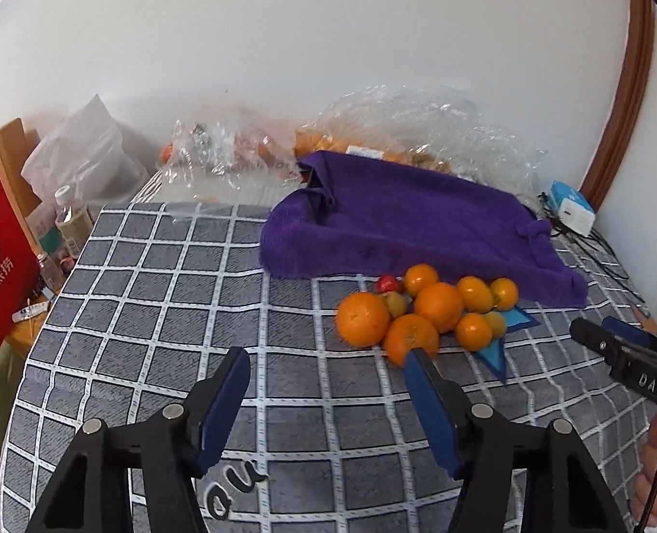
Which one is more distant from the lens: the purple towel seen at (x=404, y=221) or the surface at (x=159, y=286)? Format: JSON
=> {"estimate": "purple towel seen at (x=404, y=221)"}
nearer the camera? the surface at (x=171, y=159) or the surface at (x=472, y=424)
Format: JSON
=> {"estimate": "surface at (x=472, y=424)"}
Compute the depth of the surface at (x=418, y=478) in camera coordinates. Use millimetres. Format: JSON
=> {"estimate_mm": 139}
How far from the camera would you say the surface at (x=386, y=525) is, in millimetres? Format: JSON
=> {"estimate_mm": 119}
I want to know how far the surface at (x=219, y=303) is from the camera. Use millimetres. Format: JSON
=> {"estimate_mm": 227}
What's the distance from my viewpoint to the surface at (x=382, y=476), in millimetres? Format: JSON
=> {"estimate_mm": 140}
